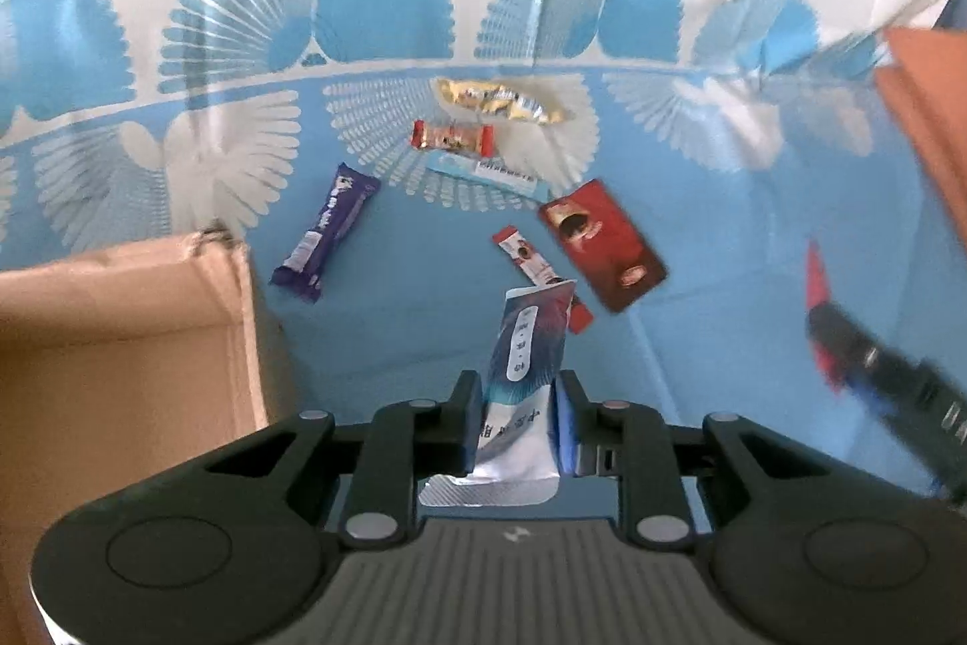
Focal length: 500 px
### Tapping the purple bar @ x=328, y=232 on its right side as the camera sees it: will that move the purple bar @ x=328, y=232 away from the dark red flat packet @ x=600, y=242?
yes

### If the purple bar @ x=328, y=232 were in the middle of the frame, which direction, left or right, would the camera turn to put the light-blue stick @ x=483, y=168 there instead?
right

